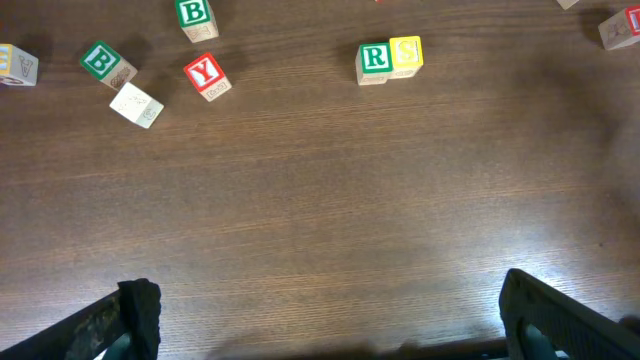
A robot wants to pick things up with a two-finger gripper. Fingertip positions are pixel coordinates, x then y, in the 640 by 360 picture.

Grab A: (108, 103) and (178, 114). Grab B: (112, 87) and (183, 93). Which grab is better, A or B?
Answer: A

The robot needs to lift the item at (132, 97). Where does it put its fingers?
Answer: [[110, 131], [176, 87]]

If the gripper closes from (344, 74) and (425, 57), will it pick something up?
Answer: Yes

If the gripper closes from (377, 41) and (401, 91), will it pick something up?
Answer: Yes

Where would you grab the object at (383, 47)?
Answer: [[380, 41], [390, 91]]

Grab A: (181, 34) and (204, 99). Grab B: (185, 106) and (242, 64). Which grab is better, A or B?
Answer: B

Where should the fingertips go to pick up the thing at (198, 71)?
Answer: [[190, 94], [232, 67]]

